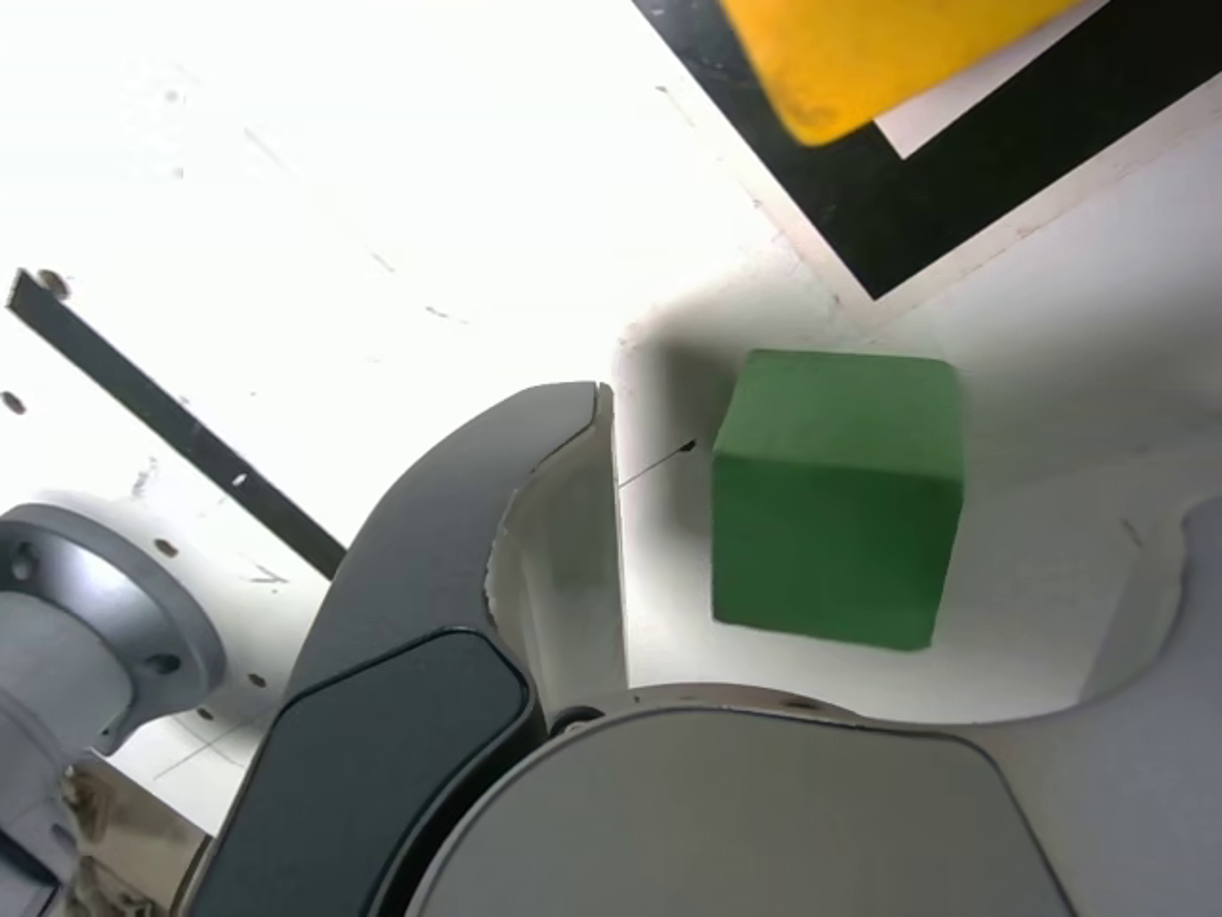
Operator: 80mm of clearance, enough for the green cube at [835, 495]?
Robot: yep
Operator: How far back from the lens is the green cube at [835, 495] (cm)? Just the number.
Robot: 12
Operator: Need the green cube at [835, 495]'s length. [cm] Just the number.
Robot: 5
